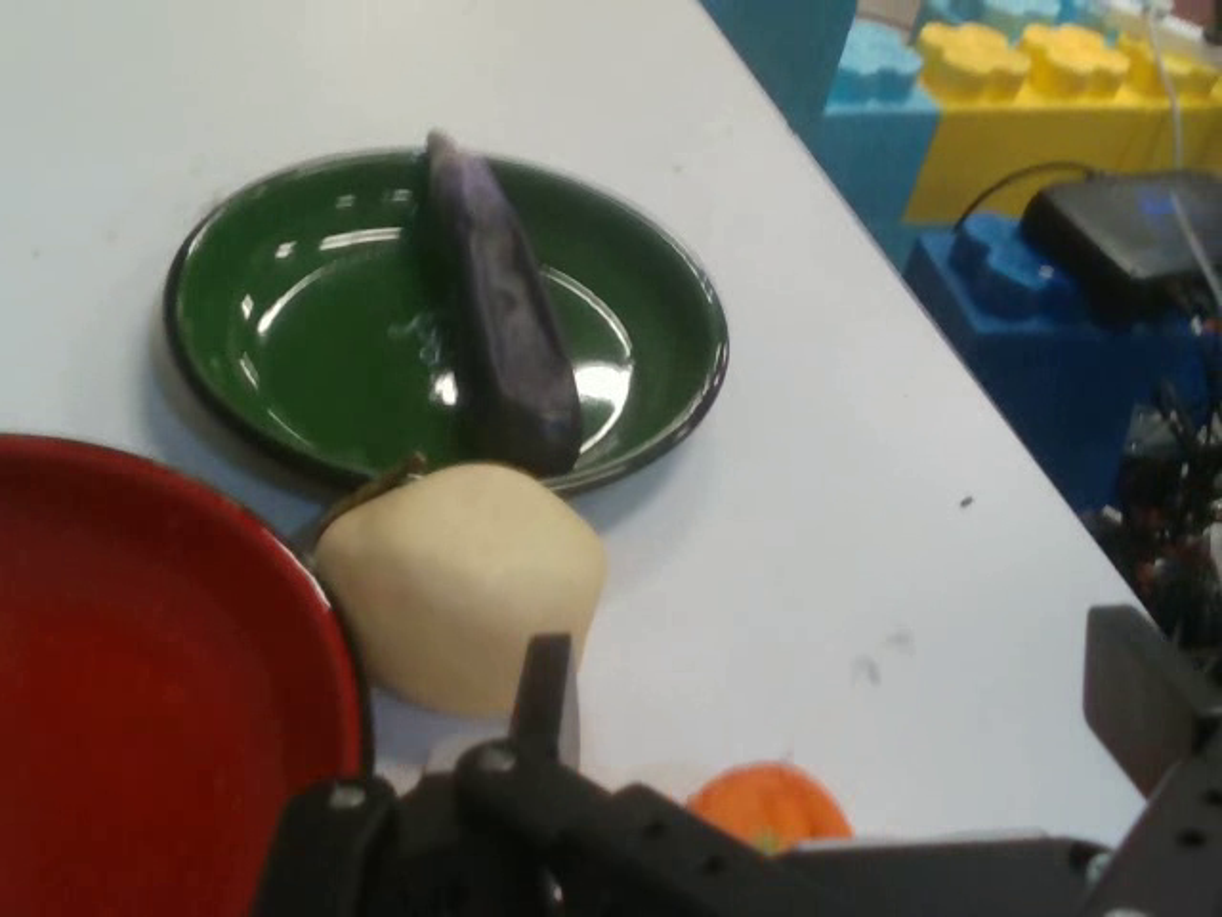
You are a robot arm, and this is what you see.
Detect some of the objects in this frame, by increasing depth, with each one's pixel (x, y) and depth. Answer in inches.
- orange carrot: [772, 809]; 12.1 in
- beige round vegetable: [443, 581]; 12.9 in
- red plate: [170, 673]; 13.6 in
- purple eggplant: [520, 396]; 16.6 in
- green bowl: [302, 310]; 19.3 in
- black electronic device: [1123, 237]; 40.2 in
- blue toy block: [1070, 386]; 42.9 in
- blue toy block: [877, 128]; 51.6 in
- yellow toy block: [1062, 94]; 54.8 in

